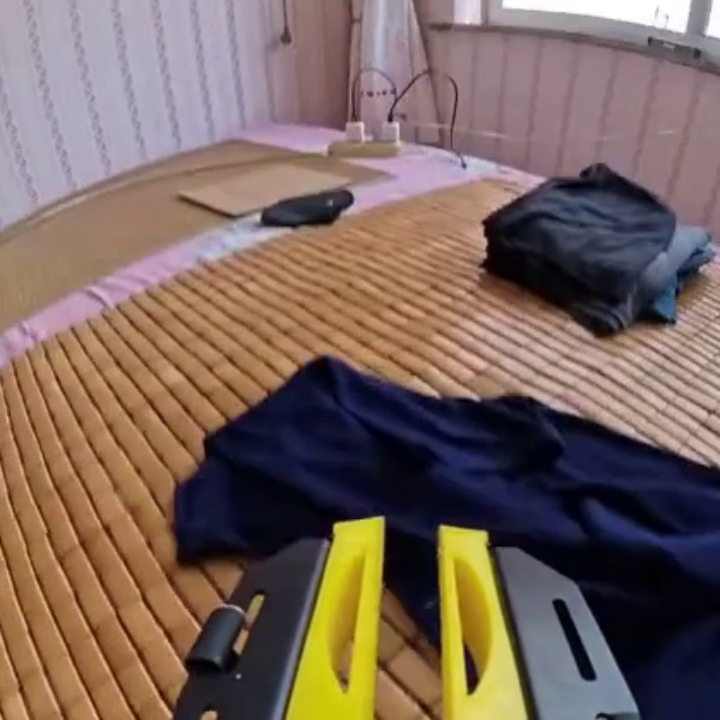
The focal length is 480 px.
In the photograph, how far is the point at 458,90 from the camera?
1.814 metres

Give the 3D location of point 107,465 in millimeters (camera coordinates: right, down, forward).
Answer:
(-249, 87, 435)

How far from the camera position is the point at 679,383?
477 mm

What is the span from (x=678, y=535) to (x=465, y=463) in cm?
18.4

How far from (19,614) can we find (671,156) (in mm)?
1796

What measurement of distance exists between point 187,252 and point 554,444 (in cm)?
71.3

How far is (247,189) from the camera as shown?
1.132m

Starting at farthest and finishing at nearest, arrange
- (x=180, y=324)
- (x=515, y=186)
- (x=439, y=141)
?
1. (x=439, y=141)
2. (x=515, y=186)
3. (x=180, y=324)

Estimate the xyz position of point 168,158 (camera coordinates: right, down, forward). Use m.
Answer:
(-0.674, -0.749, 1.656)

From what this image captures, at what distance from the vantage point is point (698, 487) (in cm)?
34.5

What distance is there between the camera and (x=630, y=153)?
4.614 ft

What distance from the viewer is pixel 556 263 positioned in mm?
616

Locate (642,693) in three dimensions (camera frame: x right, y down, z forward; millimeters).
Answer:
(179, 199, 217)

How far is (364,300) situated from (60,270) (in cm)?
68.2

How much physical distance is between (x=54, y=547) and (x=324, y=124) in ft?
6.810

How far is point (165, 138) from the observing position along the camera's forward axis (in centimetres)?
169.5

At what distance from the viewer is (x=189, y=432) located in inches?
18.17

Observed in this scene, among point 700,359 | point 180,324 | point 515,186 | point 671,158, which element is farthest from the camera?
point 671,158

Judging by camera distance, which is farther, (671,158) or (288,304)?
(671,158)

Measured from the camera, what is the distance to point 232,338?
1.949 ft

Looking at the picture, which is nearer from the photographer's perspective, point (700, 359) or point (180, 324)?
point (700, 359)

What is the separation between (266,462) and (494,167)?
1.088 m
